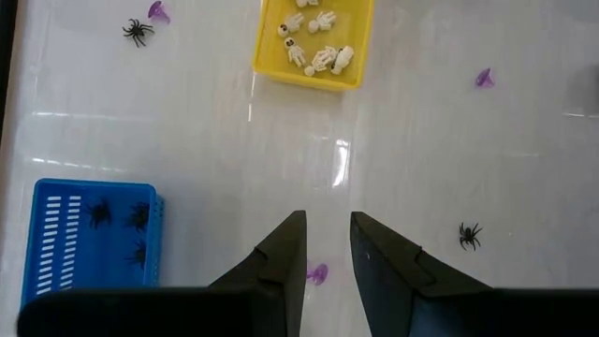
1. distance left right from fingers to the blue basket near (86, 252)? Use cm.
I'd say 24.9 cm to the left.
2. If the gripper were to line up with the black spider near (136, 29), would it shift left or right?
Left, that's it.
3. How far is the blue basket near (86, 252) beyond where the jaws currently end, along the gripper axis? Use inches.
Close to 7.2 in.
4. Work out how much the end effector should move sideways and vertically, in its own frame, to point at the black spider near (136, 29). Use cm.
The gripper should go 20.6 cm to the left and 9.2 cm up.
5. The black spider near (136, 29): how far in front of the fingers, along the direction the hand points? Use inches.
11.4 in more.
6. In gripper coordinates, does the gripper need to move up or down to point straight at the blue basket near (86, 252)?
To aim directly at the blue basket near (86, 252), the end effector must shift, in its own frame, down.
